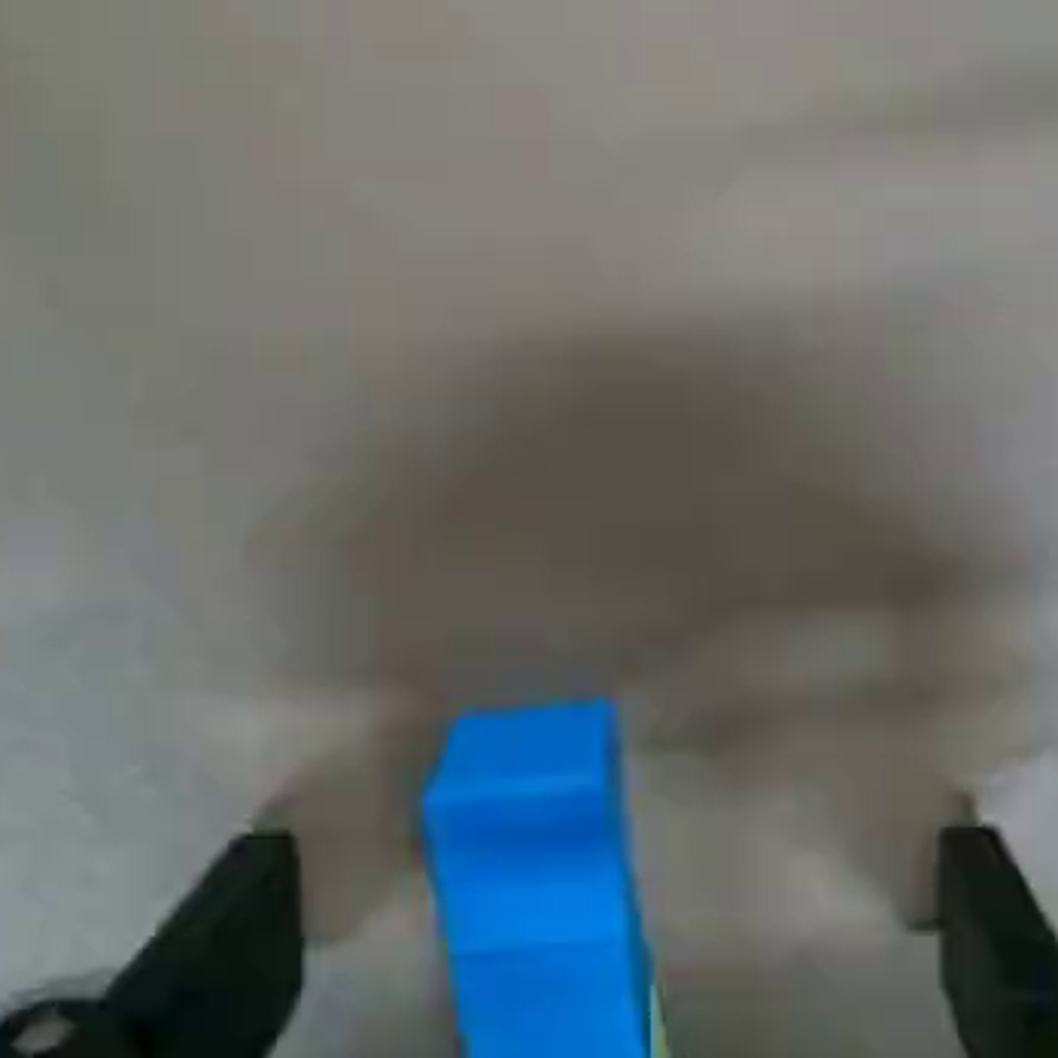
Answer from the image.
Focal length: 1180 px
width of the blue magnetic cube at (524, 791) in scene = 2.1 centimetres
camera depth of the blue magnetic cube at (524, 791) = 12.1 centimetres
